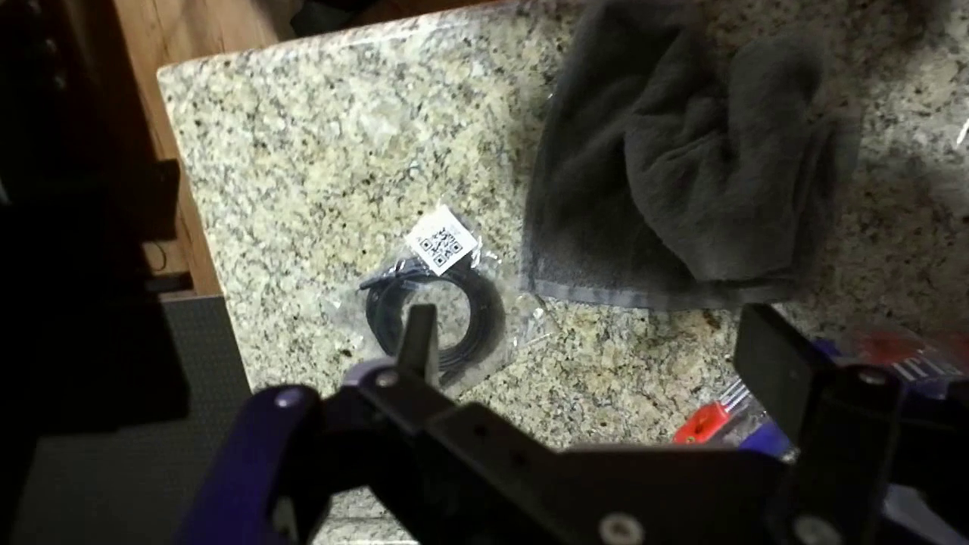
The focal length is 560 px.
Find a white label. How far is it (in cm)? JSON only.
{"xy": [440, 241], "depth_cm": 53.8}
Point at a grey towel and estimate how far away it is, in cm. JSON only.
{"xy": [681, 166], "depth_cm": 41.5}
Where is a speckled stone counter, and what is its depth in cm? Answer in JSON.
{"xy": [318, 174], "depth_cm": 55.3}
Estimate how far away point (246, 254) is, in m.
0.593
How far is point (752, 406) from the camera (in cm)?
53.0
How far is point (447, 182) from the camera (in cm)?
53.6
